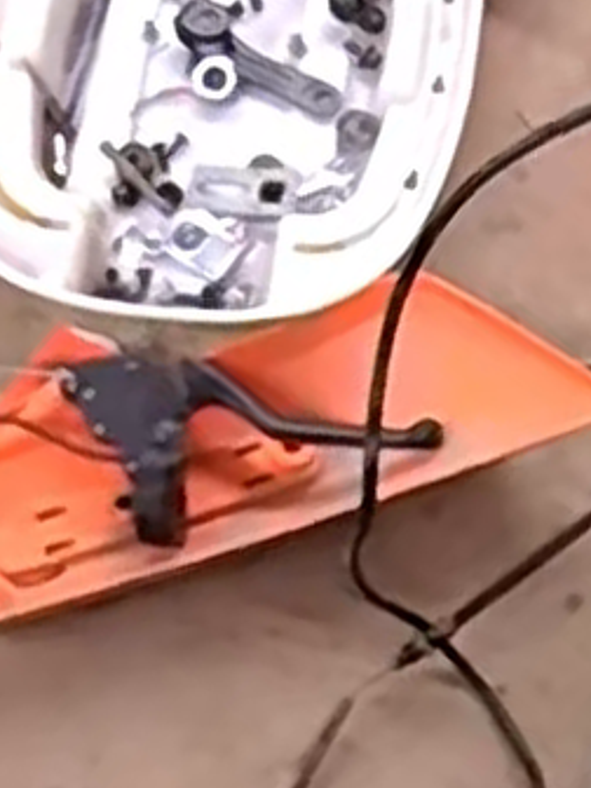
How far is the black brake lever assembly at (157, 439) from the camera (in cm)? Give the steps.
Opposite edges: (134, 534), (438, 421)
Real span ≈ 15.4 cm
Apparent span = √((438 - 134)² + (534 - 421)²) = 324 px
Focal length ≈ 1590 px
Depth = focal length × real span / apparent span = 1590 × 15.4 / 324 = 75.6 cm
